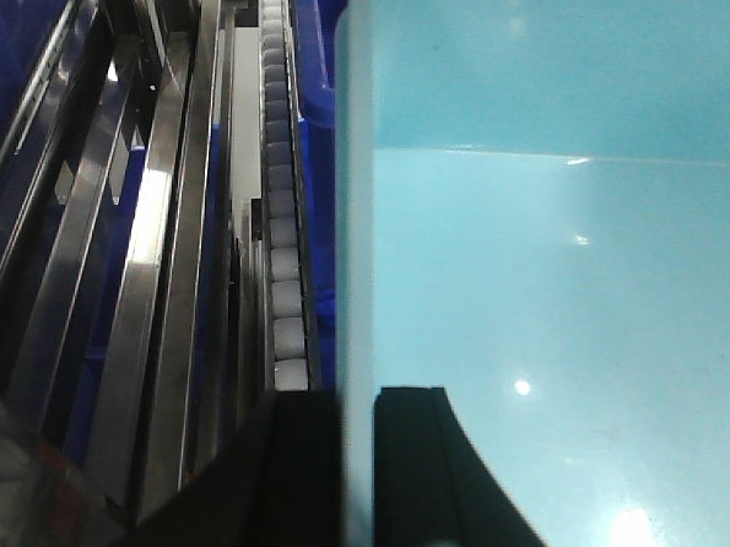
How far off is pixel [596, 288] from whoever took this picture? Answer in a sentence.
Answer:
The depth is 21.4cm.
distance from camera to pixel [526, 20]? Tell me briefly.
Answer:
Maybe 19.6cm.
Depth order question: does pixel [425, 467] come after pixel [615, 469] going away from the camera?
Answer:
No.
